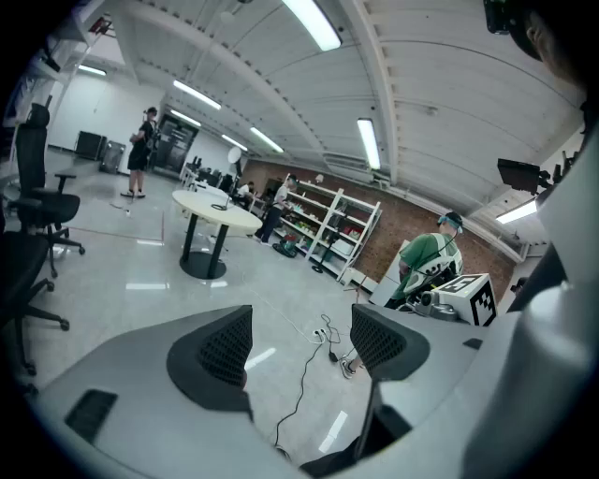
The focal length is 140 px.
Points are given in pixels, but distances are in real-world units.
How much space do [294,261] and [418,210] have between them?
3.19 m

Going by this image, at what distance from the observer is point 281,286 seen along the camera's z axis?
1.92 m

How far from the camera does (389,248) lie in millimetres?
3094

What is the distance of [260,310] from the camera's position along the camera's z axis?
133.0cm

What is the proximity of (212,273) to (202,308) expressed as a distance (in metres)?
0.45

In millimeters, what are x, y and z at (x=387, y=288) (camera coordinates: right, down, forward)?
(1749, 1012, 2516)

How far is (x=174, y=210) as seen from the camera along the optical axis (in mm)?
2381

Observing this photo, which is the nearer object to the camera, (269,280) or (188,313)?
(188,313)

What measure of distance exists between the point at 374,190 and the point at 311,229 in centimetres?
206.0

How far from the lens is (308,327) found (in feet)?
4.53

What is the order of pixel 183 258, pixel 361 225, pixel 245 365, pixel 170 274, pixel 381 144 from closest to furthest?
1. pixel 245 365
2. pixel 170 274
3. pixel 183 258
4. pixel 381 144
5. pixel 361 225

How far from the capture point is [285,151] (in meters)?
4.82

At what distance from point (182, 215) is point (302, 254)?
3.00 metres

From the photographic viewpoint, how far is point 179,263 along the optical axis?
1288mm

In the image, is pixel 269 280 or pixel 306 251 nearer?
pixel 269 280

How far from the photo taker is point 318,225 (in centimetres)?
410.5

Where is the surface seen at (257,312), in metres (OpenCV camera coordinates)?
(-0.425, 0.733, 1.288)

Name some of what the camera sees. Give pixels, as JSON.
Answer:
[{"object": "loose cable", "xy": [301, 379]}]
